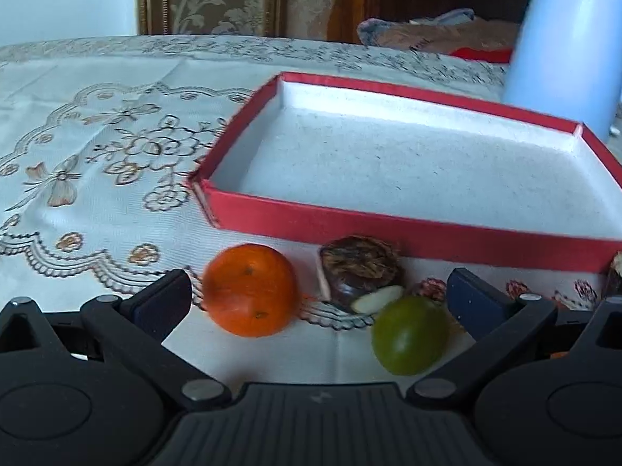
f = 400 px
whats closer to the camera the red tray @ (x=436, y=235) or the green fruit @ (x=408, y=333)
green fruit
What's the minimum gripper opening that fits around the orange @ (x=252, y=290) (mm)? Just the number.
43
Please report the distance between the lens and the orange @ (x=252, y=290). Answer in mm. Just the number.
158
